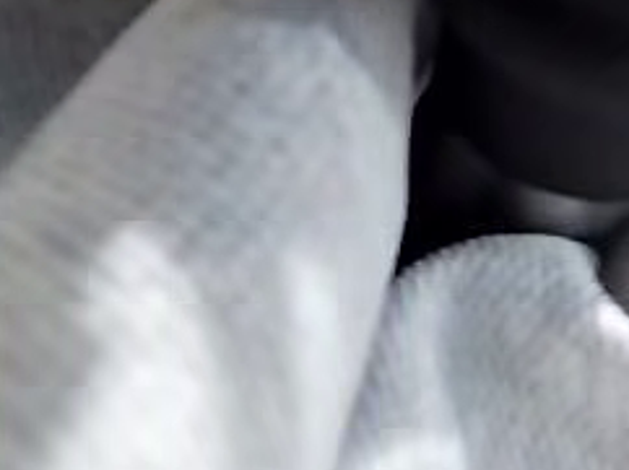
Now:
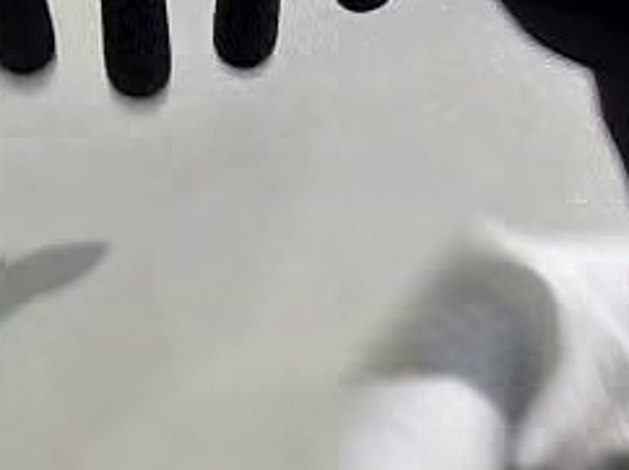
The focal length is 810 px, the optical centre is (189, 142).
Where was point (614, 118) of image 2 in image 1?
on the gripper
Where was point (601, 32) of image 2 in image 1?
on the gripper
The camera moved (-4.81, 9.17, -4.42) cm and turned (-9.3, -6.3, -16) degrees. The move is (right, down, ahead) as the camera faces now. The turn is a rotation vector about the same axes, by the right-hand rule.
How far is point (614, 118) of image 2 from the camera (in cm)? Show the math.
Match in image 1: it moves with the camera, so can't triangulate
Depth ~ 7.9 cm
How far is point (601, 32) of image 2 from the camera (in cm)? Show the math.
Match in image 1: it moves with the camera, so can't triangulate
Depth ~ 6.8 cm
